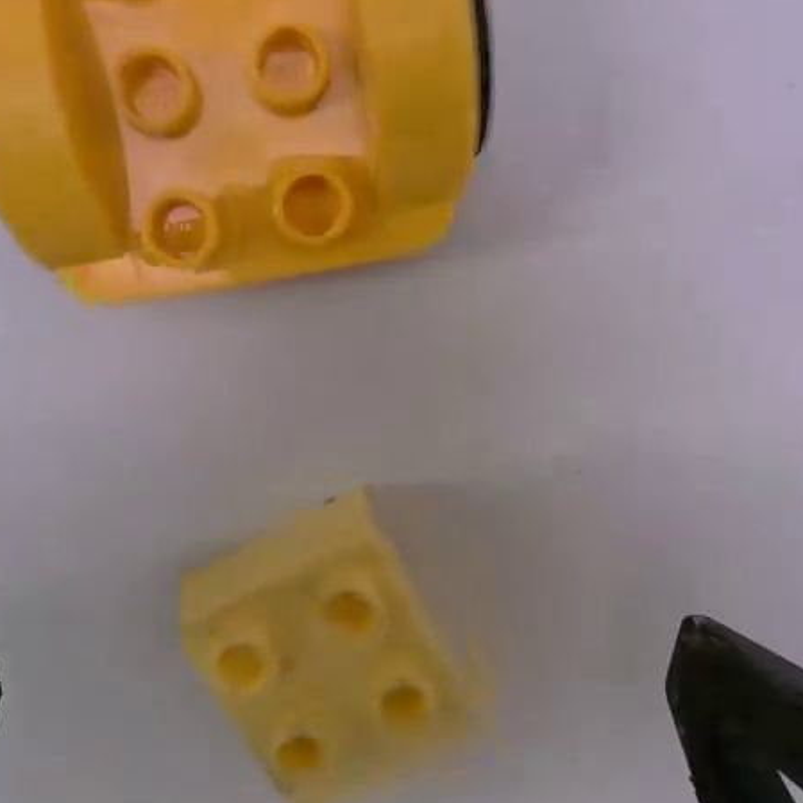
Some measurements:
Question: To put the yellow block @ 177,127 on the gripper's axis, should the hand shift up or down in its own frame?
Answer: up

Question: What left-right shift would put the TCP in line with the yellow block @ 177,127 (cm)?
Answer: left by 1.8 cm

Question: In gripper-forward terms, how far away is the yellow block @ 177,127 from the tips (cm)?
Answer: about 1.7 cm

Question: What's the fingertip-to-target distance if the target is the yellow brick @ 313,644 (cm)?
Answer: about 0.5 cm

